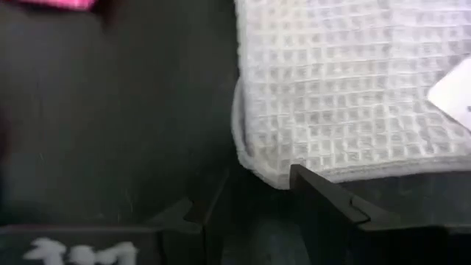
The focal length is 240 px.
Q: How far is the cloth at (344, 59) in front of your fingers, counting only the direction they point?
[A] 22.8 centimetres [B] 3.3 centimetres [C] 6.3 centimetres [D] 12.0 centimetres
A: [B]
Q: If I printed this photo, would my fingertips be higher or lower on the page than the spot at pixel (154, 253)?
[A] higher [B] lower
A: [A]
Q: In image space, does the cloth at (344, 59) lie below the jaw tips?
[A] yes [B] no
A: [B]
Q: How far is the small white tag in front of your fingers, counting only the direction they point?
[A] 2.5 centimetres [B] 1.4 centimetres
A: [A]
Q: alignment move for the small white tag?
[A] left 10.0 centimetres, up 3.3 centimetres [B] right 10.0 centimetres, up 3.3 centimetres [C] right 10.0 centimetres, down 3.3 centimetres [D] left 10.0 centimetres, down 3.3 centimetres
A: [B]
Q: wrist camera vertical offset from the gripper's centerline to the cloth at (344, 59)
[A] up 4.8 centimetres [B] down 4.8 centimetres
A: [A]
